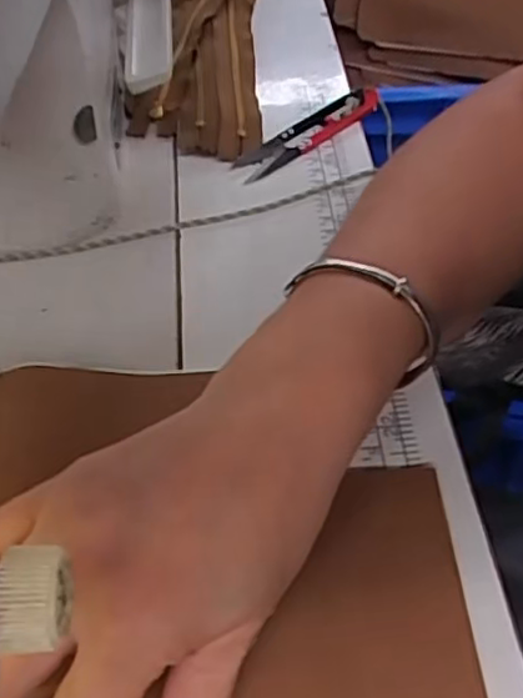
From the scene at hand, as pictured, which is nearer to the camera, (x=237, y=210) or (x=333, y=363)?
(x=333, y=363)

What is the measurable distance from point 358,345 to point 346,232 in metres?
0.062

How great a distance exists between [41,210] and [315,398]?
0.191 meters

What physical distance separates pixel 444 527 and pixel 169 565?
0.409 ft

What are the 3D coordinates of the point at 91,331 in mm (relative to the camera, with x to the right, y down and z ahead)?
(-80, -8, 352)

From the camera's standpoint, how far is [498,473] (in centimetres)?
86.8

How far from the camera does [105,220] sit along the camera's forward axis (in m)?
0.386

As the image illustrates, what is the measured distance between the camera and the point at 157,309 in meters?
0.361

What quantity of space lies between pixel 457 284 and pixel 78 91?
0.189m

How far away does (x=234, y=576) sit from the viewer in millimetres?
223

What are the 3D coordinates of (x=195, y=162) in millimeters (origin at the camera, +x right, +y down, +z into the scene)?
(-38, -106, 425)

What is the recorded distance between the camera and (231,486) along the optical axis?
229 millimetres

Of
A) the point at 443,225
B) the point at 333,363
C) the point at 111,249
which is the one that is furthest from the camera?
the point at 111,249

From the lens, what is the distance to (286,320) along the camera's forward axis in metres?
0.276

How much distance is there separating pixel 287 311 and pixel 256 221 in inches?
5.15

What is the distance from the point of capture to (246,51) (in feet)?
1.601

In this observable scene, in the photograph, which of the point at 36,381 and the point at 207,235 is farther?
the point at 207,235

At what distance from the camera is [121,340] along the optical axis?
34.7cm

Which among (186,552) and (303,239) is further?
(303,239)

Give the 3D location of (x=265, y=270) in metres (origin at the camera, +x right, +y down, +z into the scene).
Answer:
(0.002, -0.040, 0.379)

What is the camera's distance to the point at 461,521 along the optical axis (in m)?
0.296

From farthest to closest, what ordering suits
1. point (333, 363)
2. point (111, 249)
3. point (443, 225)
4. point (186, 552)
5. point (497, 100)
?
point (111, 249) > point (497, 100) > point (443, 225) > point (333, 363) > point (186, 552)

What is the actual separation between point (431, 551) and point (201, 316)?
144 mm
